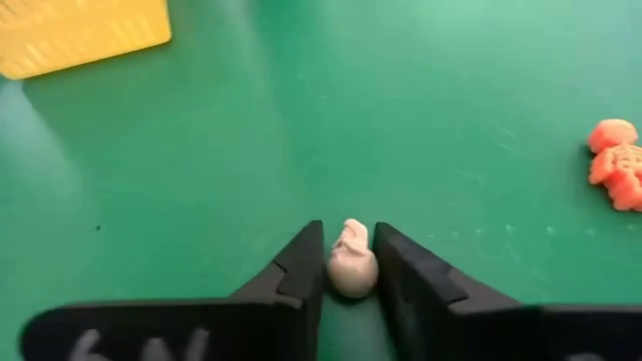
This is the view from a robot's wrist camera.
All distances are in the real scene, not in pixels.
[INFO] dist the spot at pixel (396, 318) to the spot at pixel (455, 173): 59 millimeters
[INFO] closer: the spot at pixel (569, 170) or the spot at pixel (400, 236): the spot at pixel (400, 236)
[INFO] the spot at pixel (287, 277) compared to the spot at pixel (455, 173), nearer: the spot at pixel (287, 277)
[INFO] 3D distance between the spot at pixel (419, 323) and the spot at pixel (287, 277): 31 millimeters
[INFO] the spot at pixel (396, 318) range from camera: 88 millimeters
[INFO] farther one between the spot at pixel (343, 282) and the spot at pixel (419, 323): the spot at pixel (343, 282)
